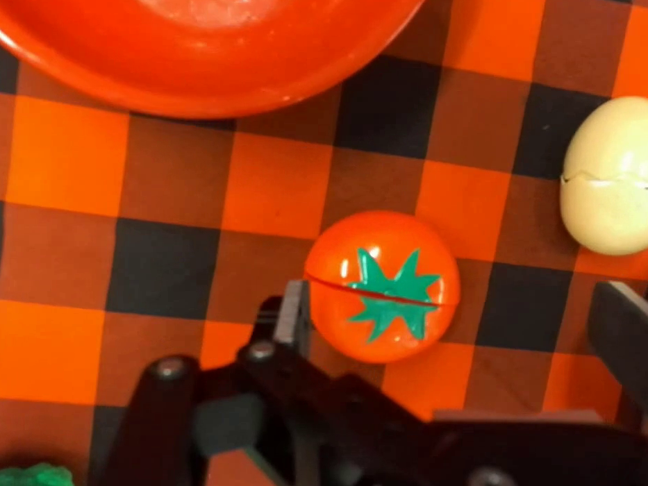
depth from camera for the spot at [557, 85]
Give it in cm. Depth: 21.7 cm.
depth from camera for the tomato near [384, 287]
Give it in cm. Depth: 18.3 cm.
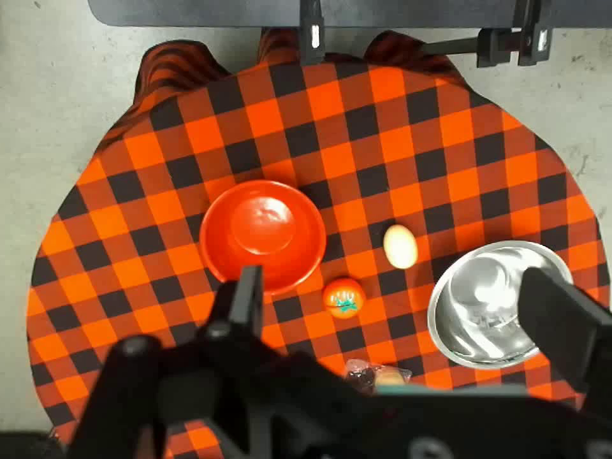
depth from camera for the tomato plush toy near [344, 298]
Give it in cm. Depth: 66.5 cm.
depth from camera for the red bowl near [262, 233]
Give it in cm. Depth: 66.0 cm.
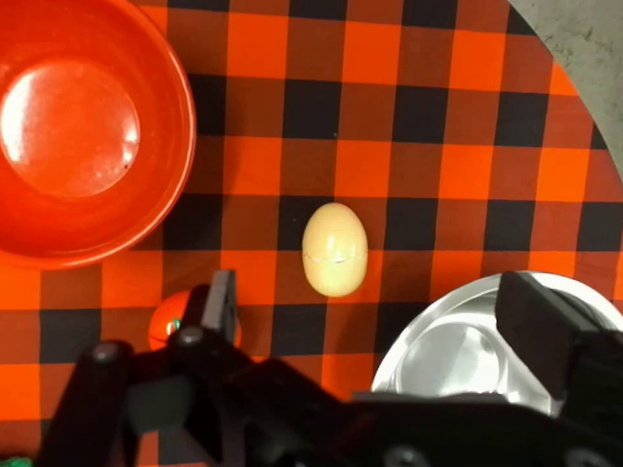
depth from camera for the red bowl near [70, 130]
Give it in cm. Depth: 30.1 cm.
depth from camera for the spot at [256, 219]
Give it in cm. Depth: 33.5 cm.
